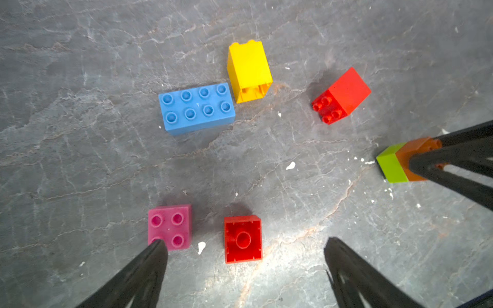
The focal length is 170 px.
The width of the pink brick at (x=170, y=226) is 0.034 meters.
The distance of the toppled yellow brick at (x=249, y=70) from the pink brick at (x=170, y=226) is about 0.144 meters.
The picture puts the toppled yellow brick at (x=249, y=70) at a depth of 0.157 meters.
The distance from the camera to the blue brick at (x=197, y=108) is 0.157 meters.
